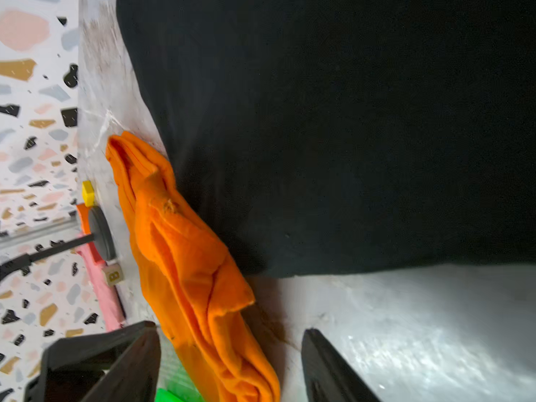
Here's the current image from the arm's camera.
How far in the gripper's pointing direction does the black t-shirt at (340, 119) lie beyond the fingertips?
Around 0.6in

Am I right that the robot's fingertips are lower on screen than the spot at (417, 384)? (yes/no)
No

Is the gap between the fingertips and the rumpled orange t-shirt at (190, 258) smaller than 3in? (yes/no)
Yes

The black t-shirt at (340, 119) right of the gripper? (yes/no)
Yes

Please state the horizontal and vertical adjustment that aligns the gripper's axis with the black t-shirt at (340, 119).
Right by 1.3in; up by 3.0in

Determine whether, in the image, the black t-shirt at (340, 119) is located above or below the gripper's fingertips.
Above

